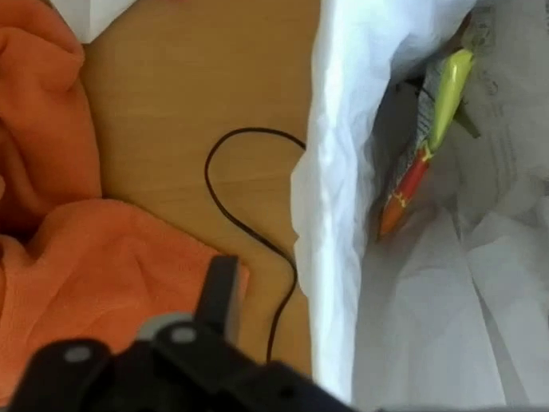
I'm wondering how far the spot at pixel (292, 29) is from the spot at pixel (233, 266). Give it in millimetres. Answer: 326 mm
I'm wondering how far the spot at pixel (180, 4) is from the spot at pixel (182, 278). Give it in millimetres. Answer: 218 mm
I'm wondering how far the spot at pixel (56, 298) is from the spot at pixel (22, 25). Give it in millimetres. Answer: 201 mm
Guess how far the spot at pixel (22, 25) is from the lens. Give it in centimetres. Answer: 43.6 cm
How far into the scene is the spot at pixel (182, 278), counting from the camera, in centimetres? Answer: 49.4 cm
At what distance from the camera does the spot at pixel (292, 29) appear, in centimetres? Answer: 43.9 cm
